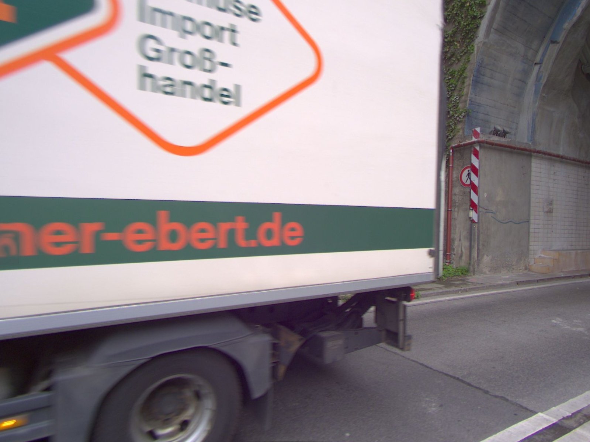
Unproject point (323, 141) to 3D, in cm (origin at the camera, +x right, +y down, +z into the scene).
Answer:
(18, -48, 228)

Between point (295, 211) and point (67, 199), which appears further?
point (295, 211)

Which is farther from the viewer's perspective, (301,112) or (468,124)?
(468,124)

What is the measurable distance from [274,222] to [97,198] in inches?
36.5

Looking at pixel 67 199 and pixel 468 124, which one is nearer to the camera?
pixel 67 199

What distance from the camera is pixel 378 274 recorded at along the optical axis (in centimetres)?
257

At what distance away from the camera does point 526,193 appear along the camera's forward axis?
1117cm

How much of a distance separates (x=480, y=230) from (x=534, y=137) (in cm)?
1034

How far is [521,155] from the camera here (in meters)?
11.0

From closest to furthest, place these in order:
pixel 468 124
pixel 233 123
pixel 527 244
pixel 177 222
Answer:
pixel 177 222 → pixel 233 123 → pixel 468 124 → pixel 527 244

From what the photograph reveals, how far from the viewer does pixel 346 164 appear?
2.37 meters

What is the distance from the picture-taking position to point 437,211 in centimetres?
288

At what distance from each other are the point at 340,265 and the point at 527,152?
1132 cm

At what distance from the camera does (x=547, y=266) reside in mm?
10855

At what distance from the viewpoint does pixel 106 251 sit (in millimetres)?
1655

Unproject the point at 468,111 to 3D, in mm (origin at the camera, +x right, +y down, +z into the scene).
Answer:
(1428, -869, 3018)

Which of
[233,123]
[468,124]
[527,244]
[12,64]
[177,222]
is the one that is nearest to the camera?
[12,64]

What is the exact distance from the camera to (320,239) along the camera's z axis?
2.30 metres

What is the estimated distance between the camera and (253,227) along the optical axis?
2.07 meters

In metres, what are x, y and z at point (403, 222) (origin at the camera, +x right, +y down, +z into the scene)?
(0.81, 0.01, 2.70)

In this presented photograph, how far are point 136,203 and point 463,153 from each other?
254 centimetres

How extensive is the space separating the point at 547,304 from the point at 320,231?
6479mm

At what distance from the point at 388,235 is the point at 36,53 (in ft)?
7.26
